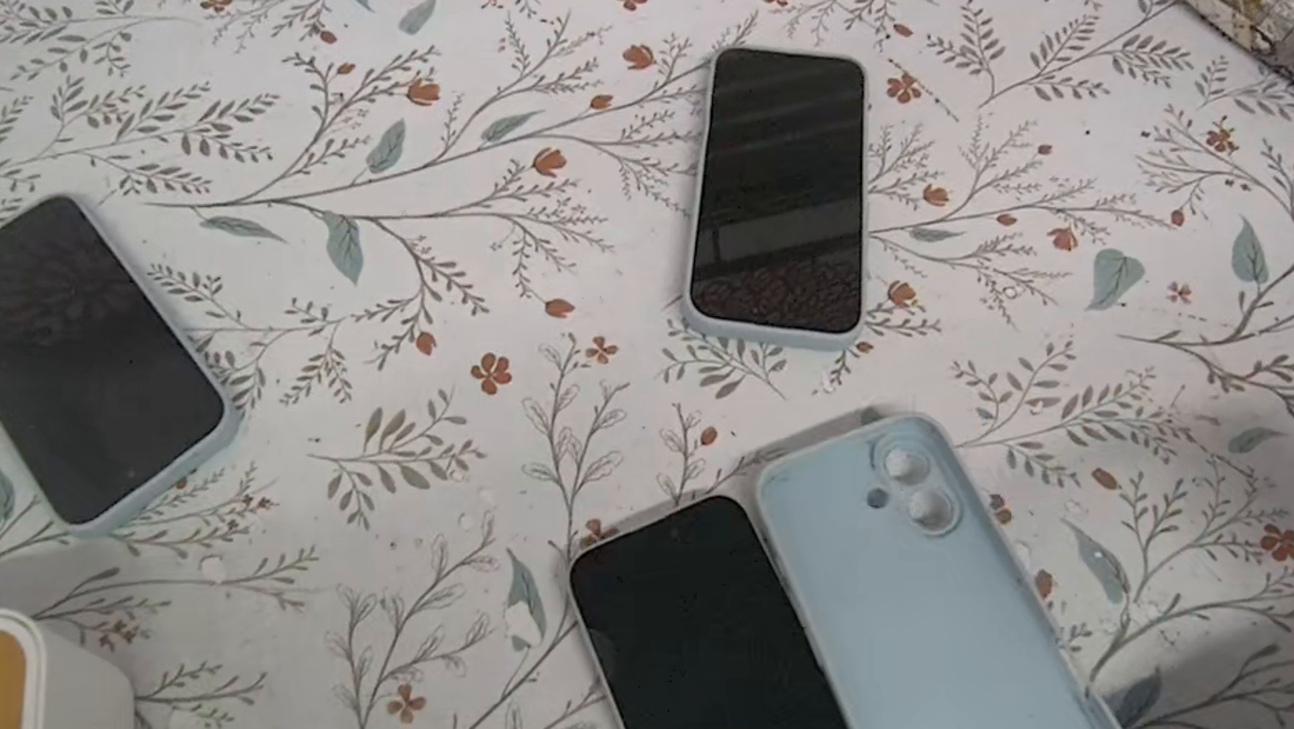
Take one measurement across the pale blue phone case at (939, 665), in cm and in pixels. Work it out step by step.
Actual size ≈ 7.7 cm
Opposite edges: (843, 708), (1046, 618)
Size in the image = √((1046 − 843)² + (708 − 618)²) = 222 px
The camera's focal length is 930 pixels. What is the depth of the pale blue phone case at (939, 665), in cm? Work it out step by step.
Distance from the camera = focal length × actual size ÷ size in the image = 930 × 7.7 ÷ 222 = 32.3 cm
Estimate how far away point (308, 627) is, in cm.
32.9
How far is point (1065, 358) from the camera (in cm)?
37.0
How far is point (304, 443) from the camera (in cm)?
36.1
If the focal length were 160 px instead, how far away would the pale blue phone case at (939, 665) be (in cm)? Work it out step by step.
Distance from the camera = focal length × actual size ÷ size in the image = 160 × 7.7 ÷ 222 = 5.5 cm
